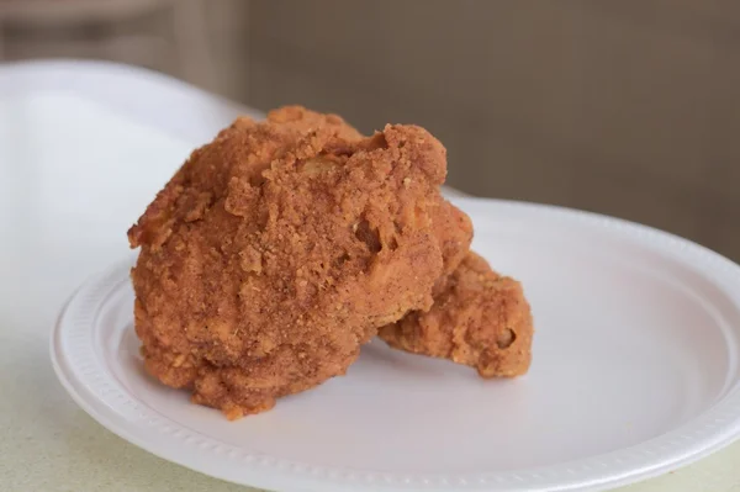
What's the z-distance of the food on plate located at (286, 255) from the camera (m)?

0.494 m

